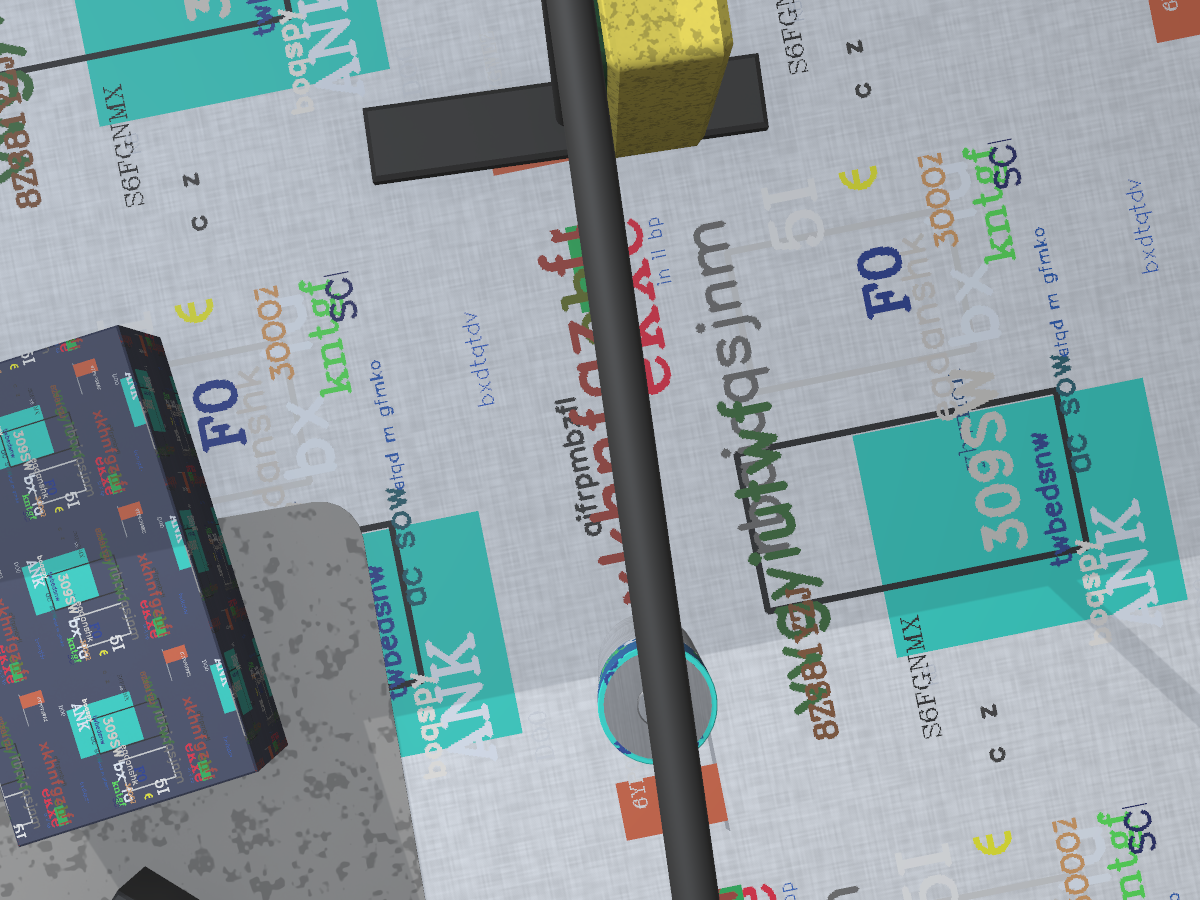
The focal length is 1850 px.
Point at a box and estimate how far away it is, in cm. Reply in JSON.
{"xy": [115, 596], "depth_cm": 67.9}
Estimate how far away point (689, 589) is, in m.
0.747
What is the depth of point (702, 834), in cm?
30.6
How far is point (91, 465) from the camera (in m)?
0.679
